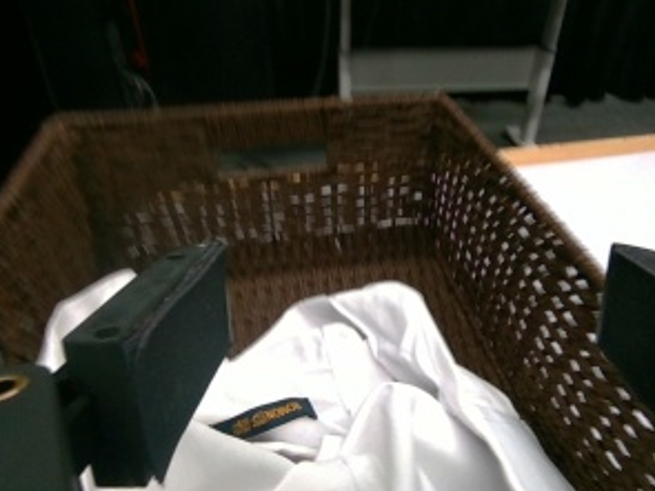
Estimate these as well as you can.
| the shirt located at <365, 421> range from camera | 194 millimeters |
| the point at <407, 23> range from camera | 1601 millimeters |
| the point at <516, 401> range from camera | 267 millimeters |
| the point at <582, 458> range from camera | 210 millimeters |
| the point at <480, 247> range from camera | 297 millimeters |
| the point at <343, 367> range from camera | 255 millimeters |
